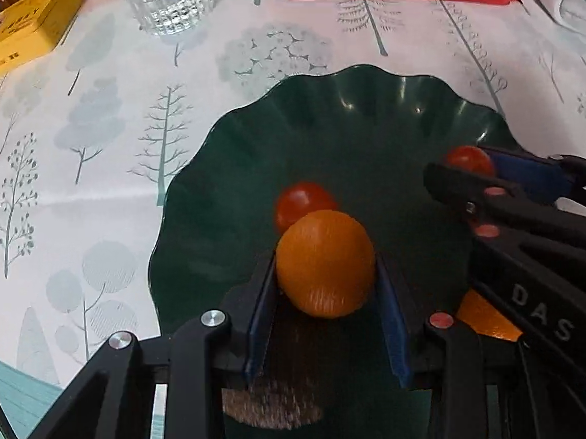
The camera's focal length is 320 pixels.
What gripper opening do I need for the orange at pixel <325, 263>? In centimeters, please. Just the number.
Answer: 3.4
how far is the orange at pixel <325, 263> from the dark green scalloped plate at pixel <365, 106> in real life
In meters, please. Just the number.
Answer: 0.121
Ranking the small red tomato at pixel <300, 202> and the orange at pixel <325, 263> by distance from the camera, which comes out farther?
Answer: small red tomato
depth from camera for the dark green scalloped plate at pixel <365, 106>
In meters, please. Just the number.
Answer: 0.189
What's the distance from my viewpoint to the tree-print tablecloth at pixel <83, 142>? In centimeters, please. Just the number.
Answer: 19.2
